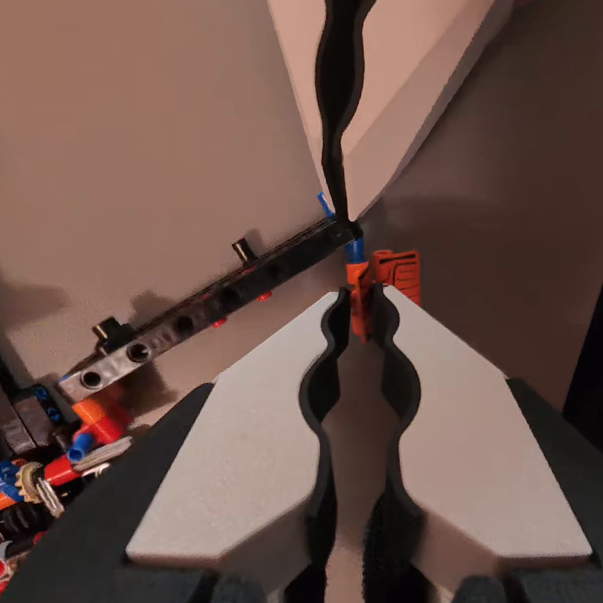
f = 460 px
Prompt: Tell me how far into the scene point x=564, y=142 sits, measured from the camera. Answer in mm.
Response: 154

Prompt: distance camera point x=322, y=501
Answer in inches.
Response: 2.7

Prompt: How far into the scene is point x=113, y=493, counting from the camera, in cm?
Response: 7.4

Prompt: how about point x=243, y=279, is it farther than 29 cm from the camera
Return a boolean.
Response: false

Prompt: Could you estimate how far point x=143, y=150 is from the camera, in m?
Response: 0.164

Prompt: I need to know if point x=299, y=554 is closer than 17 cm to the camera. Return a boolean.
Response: true

